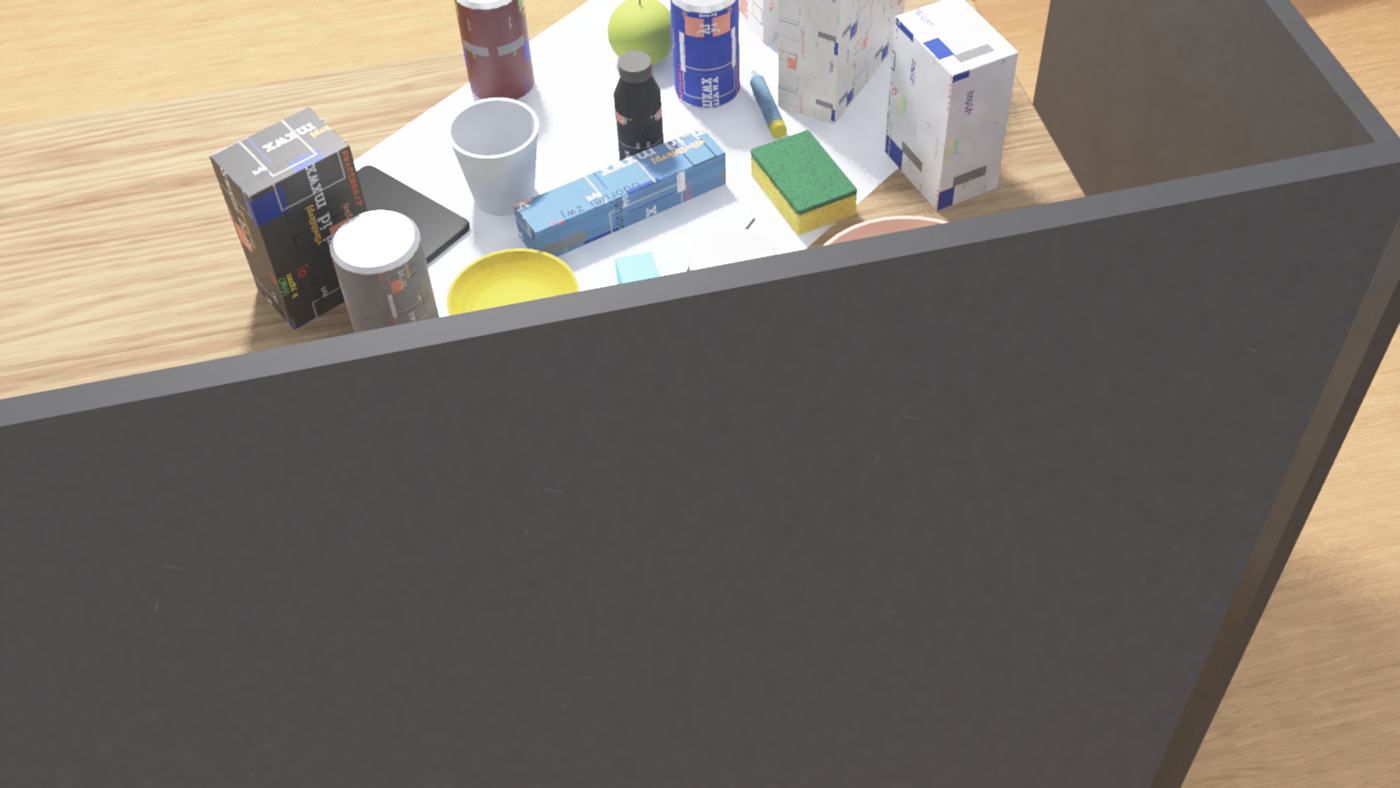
Q: Does the can at <383, 271> appear deeper in the image than the marker at <767, 105>? Write 1 for yes and 0 for no.
A: 0
Q: Is distance camera to the spot at pixel <549, 271> smaller than 0.8 metres? Write 1 for yes and 0 for no.
A: 0
Q: is the camera less than 4 metres away from the cup at <493, 137>
Write 1 for yes and 0 for no.
A: 1
